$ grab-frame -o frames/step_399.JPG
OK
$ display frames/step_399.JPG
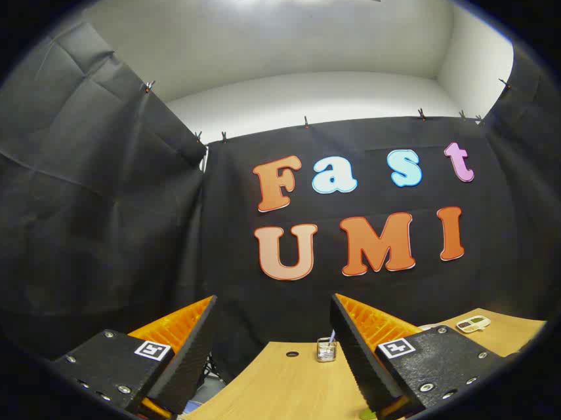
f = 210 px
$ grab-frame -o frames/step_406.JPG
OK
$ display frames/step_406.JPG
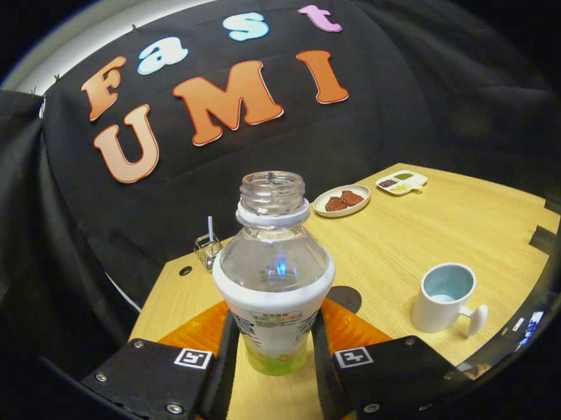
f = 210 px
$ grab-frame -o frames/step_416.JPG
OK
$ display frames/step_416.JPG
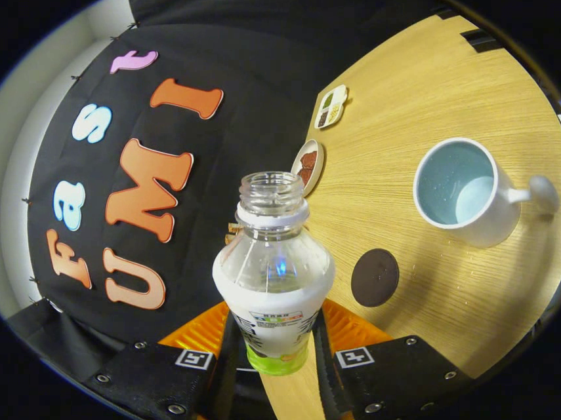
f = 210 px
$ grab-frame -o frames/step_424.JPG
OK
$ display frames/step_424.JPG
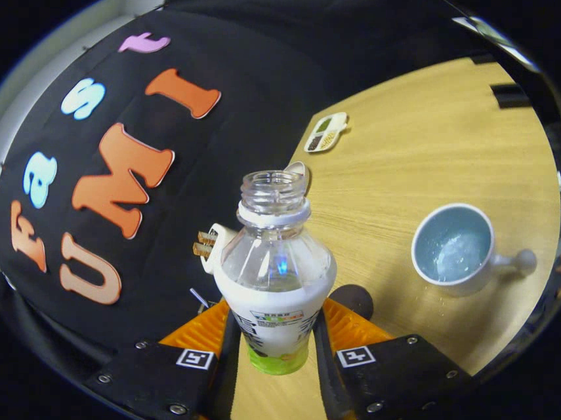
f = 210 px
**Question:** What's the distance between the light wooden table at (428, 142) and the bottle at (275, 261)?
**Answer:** about 0.445 m

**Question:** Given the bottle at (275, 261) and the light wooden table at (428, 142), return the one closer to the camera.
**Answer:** the bottle

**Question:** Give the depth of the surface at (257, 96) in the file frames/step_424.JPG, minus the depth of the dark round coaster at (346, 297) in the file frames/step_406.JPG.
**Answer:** 0.432 m

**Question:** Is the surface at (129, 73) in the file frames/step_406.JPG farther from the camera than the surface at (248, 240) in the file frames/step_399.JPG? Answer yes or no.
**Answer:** no

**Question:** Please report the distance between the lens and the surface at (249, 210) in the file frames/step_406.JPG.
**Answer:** about 0.086 m

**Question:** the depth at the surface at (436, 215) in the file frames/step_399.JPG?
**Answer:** about 0.909 m

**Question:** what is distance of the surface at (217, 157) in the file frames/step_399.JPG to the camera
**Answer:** about 1.280 m

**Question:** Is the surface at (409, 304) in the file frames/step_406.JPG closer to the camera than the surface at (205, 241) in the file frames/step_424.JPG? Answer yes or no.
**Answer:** yes

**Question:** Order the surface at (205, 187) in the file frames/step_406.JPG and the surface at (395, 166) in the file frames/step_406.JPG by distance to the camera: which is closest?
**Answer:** the surface at (205, 187) in the file frames/step_406.JPG

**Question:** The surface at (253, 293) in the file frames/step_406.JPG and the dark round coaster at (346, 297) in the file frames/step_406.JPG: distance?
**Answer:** about 0.343 m

